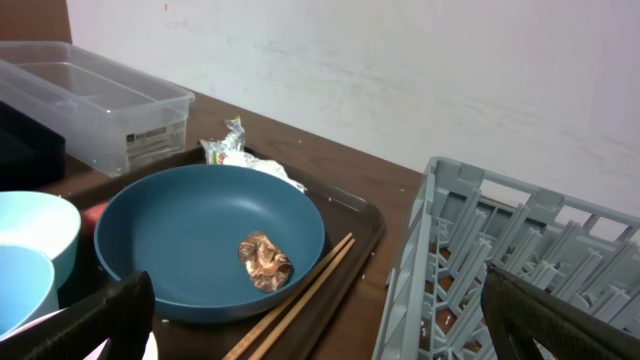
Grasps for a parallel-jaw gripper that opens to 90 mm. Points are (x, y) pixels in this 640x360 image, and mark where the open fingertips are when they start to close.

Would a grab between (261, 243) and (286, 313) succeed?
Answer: No

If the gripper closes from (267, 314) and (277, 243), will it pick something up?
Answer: No

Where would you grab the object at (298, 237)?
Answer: [[235, 252], [322, 272]]

